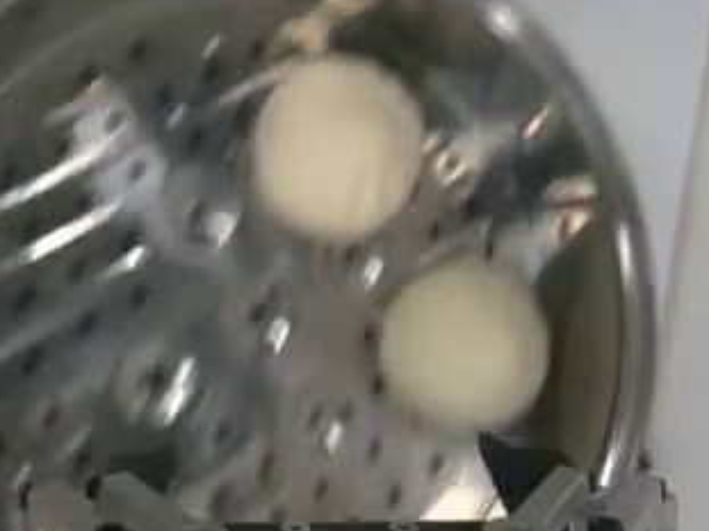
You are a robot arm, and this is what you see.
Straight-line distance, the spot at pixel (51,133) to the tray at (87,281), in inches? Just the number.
2.5

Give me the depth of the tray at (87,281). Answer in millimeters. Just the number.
305

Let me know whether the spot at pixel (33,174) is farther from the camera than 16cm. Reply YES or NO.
YES

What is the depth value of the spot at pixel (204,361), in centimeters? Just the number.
31.9

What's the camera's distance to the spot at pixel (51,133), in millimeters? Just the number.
306

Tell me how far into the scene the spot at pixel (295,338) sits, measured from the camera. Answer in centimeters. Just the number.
33.4

